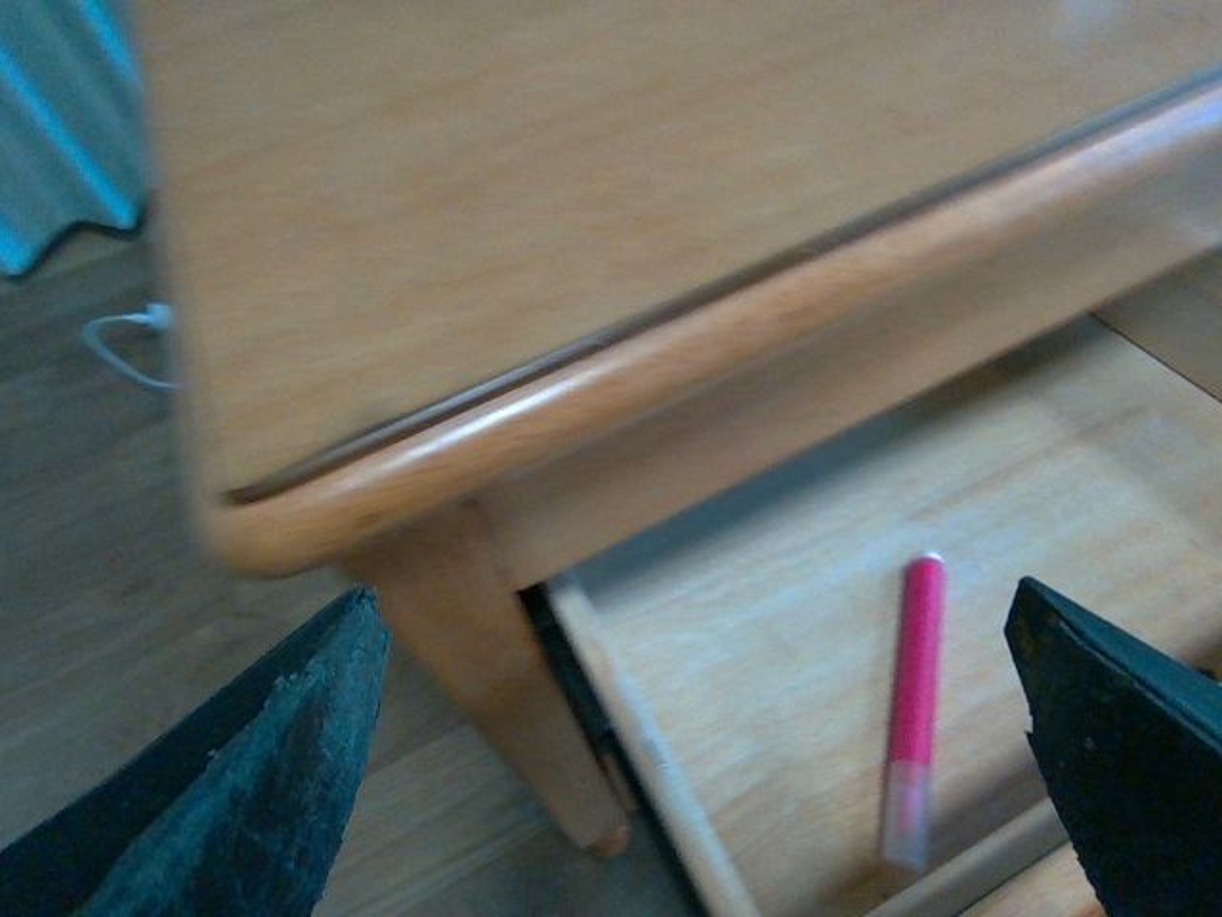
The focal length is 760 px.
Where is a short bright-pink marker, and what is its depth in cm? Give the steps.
Position in the image: (913, 705)
Endpoints: (903, 865), (924, 554)
Span in the image = √((924 - 903)² + (865 - 554)²) = 312 px
Real span ≈ 12.6 cm
Distance from the camera = focal length × real span / span in the image = 760 × 12.6 / 312 = 30.7 cm
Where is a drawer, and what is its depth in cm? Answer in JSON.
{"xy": [732, 635], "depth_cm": 32.9}
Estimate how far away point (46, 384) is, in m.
1.02
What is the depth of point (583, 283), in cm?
18.2
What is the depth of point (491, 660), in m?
0.25
